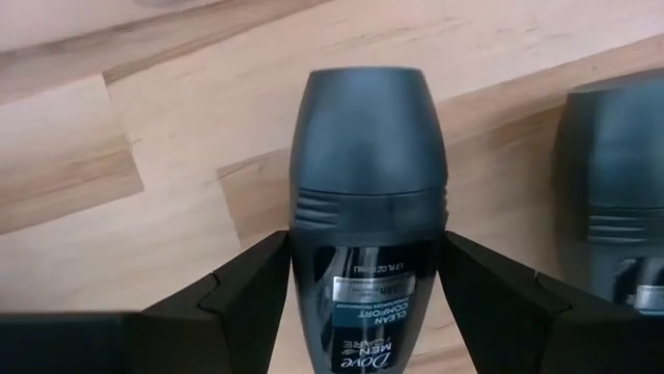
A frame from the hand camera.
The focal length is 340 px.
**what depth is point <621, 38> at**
about 11.6cm

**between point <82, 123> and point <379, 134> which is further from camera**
point <82, 123>

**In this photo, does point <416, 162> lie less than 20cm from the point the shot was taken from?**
yes

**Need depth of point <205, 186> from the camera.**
about 12.6cm

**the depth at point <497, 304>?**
about 7.3cm

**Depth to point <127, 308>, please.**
about 13.3cm

